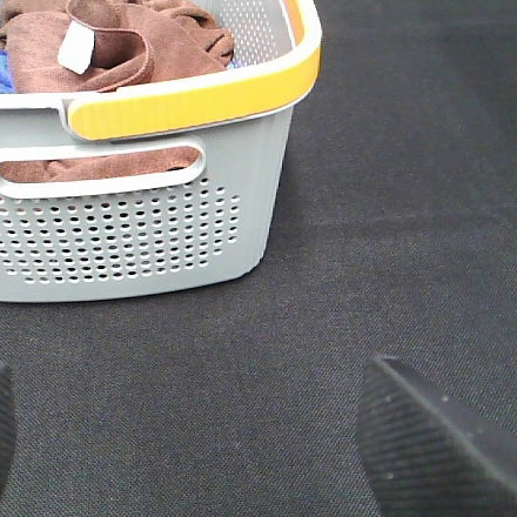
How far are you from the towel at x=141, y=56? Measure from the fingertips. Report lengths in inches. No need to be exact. 14 inches.
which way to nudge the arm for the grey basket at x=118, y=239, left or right The answer is left.
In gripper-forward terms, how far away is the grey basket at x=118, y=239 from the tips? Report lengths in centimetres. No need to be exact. 25 centimetres.
